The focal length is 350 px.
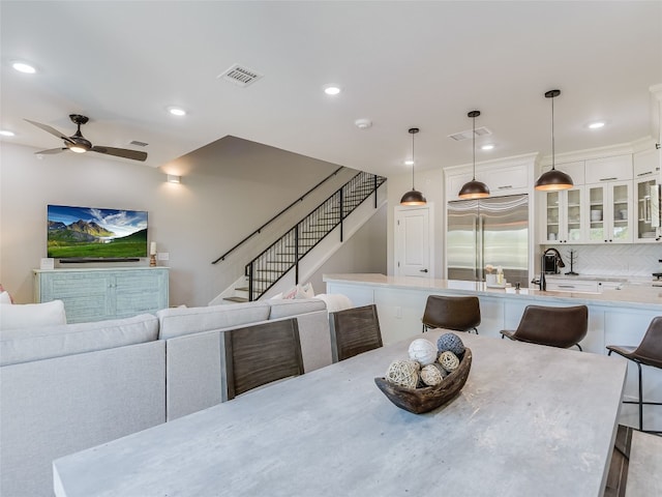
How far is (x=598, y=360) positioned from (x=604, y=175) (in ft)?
14.6

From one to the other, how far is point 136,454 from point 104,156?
18.4 ft

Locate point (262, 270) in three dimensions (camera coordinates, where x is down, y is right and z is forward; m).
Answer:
(0.43, -1.33, 6.84)

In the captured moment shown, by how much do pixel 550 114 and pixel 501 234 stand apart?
221 centimetres

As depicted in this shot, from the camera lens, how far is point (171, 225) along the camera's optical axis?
601 cm

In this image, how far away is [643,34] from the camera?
2.31 meters

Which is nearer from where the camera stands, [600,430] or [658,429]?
[600,430]

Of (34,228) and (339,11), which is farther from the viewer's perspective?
(34,228)

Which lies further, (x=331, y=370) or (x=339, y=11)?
(x=339, y=11)

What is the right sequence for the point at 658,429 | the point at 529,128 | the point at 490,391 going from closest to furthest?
the point at 490,391
the point at 658,429
the point at 529,128

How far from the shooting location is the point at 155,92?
10.4ft

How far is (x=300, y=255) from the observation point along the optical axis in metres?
6.78

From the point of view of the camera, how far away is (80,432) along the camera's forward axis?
1674 millimetres

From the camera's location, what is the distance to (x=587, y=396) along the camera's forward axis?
1.28 m

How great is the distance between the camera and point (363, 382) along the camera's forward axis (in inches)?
54.9

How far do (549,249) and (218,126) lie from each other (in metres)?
5.18

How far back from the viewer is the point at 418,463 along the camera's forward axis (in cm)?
86

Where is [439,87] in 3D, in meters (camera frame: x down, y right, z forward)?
(-1.39, 0.93, 3.05)

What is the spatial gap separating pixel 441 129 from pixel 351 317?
9.96 feet

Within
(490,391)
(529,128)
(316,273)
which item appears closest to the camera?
(490,391)

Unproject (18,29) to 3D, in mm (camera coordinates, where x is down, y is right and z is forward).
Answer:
(-1422, -2033, 2297)

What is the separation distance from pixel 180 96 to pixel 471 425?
342cm

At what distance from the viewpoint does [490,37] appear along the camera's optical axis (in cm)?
235
